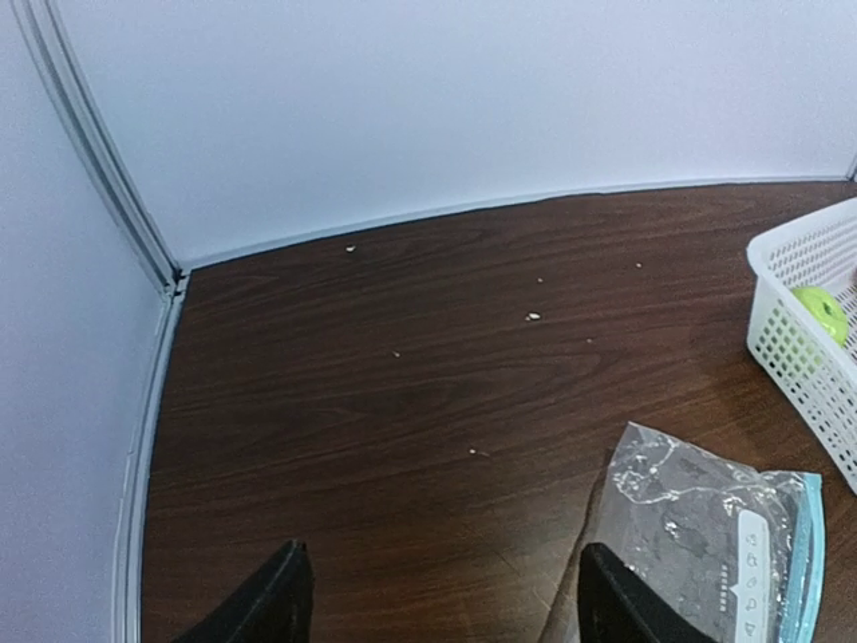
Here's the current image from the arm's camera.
To be in line with the green apple, the fingertips should slide 318 millimetres to the right.
In camera coordinates, the green apple has a depth of 288 millimetres.
